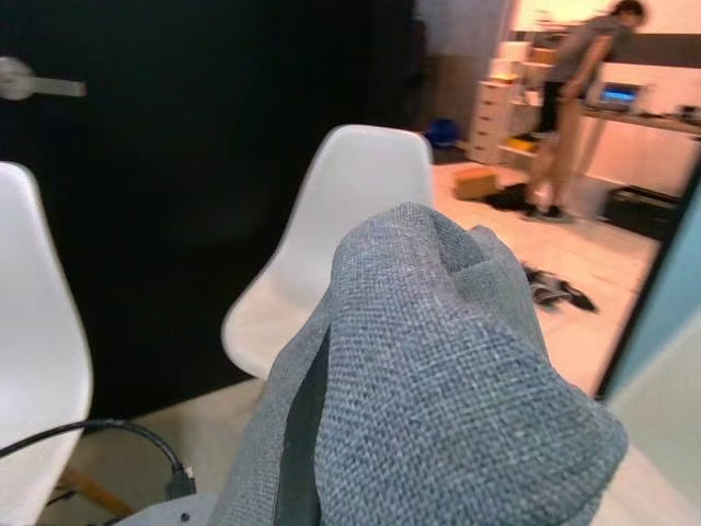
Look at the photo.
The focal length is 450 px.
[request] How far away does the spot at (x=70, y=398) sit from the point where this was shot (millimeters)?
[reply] Roughly 737 mm from the viewpoint.
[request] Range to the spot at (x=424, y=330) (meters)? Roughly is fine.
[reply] Depth: 0.06 m.
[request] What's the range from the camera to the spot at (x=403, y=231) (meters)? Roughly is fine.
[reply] Somewhere near 0.09 m.
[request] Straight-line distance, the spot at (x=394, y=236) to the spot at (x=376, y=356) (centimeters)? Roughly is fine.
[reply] My estimate is 3 cm.
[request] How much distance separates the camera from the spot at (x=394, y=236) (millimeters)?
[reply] About 86 mm from the camera.
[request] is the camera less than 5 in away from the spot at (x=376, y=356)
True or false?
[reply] true
